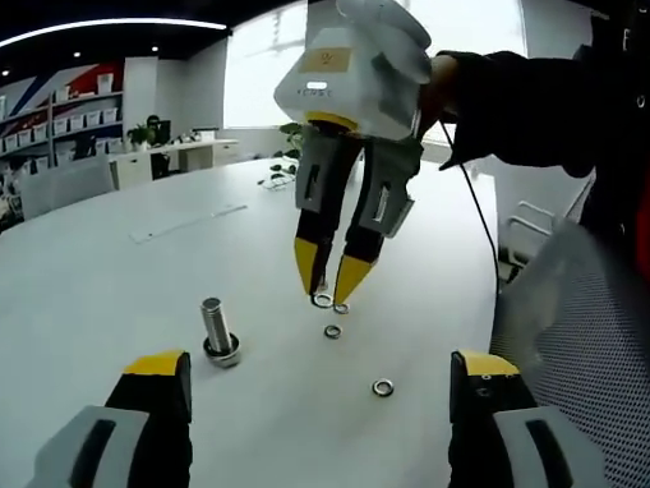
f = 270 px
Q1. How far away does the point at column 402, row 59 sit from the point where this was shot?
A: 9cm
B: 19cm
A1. A

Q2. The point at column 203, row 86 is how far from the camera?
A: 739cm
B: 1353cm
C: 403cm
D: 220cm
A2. C

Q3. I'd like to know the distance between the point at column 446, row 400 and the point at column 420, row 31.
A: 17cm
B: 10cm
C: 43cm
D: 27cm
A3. D

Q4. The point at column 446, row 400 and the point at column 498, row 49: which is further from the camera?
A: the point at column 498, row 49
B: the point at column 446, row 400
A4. A

